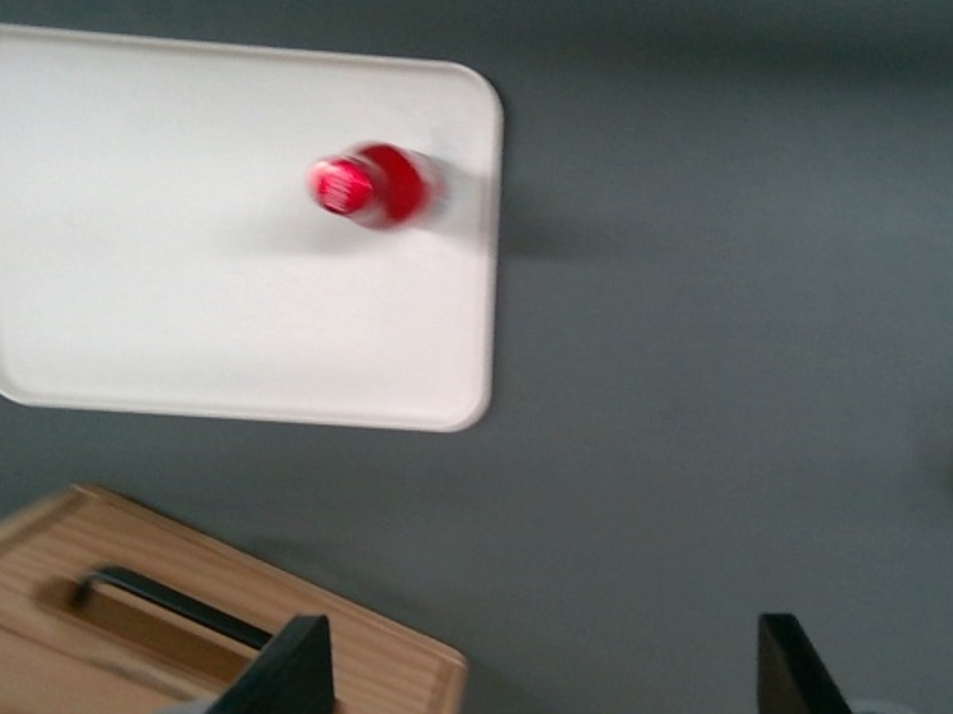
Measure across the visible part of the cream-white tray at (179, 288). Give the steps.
Actual size ≈ 27.0 cm
Edge pixels: (218, 416), (242, 48)
Size in the image = sqrt((242 - 218)^2 + (416 - 48)^2) = 369 px
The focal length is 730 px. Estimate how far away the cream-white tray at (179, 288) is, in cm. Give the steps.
Depth = focal length * actual size / size in the image = 730 * 27.0 / 369 = 53.4 cm
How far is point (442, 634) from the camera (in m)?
0.615
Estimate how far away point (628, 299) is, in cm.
55.3
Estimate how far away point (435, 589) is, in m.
0.604
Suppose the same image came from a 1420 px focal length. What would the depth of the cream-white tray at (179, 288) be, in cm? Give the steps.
Depth = focal length * actual size / size in the image = 1420 * 27.0 / 369 = 103.9 cm
